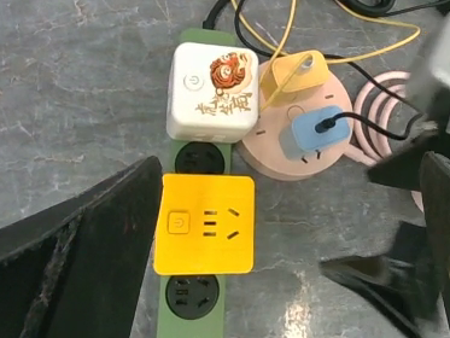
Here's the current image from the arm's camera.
Query: After a horizontal flip of this photo, the white cube adapter would be on which side of the gripper: left or right?
(A) left (B) right
Result: (B) right
Query: Is the gripper's left side, from the camera's view, the side facing the green power strip?
(A) no (B) yes
Result: (B) yes
